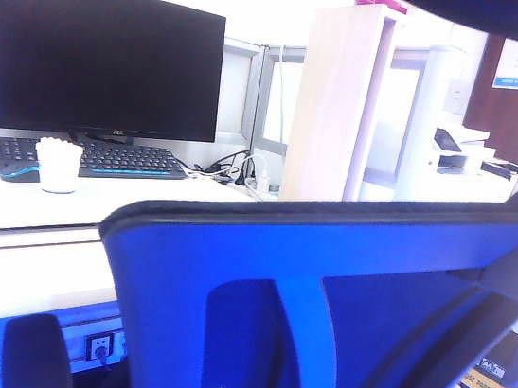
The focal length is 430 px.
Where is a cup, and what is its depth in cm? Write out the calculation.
Location: (60, 165)
Endpoints: (50, 192), (61, 140)
Apparent size = √((61 - 50)² + (192 - 140)²) = 53 px
Real size ≈ 10.1 cm
Depth = focal length · real size / apparent size = 430 · 10.1 / 53 = 81.9 cm
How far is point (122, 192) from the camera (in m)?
0.925
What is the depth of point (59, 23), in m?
0.973
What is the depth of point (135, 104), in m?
1.143
